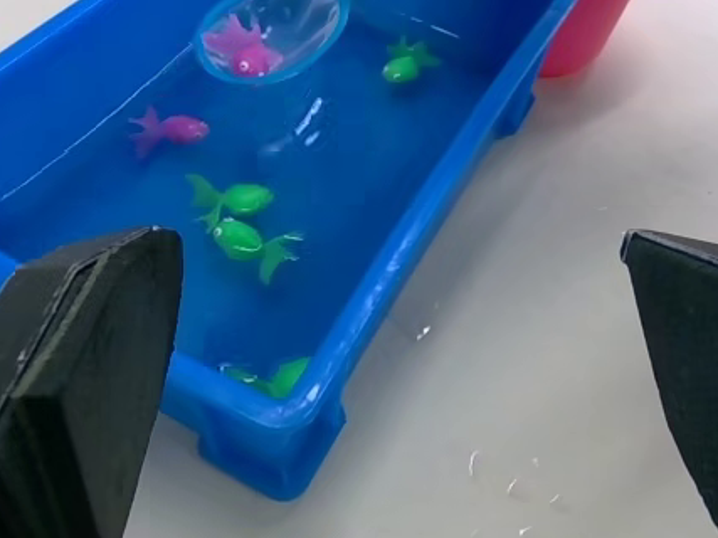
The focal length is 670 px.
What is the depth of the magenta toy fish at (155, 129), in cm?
33.0
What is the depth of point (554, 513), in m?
0.257
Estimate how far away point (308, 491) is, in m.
0.252
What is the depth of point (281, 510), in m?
0.247
